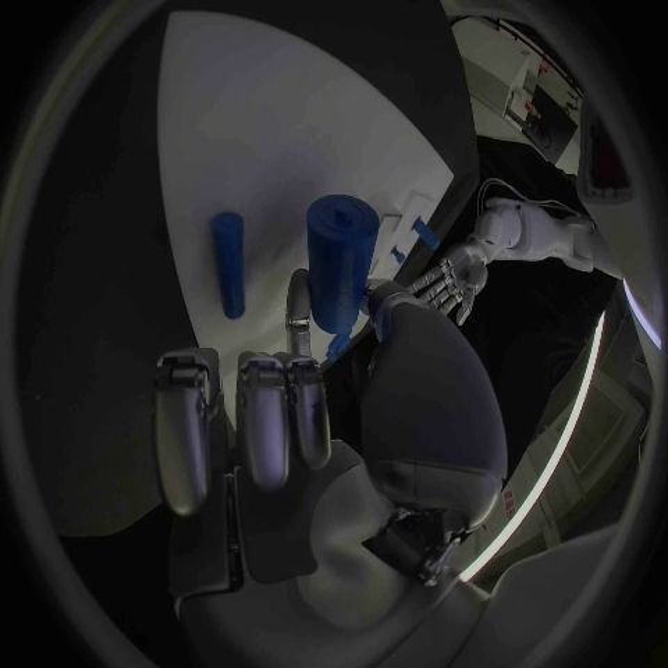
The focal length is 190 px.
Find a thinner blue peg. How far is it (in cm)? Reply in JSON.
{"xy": [228, 263], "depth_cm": 7.6}
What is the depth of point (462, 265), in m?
0.33
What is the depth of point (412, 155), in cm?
13.4
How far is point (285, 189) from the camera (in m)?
0.09
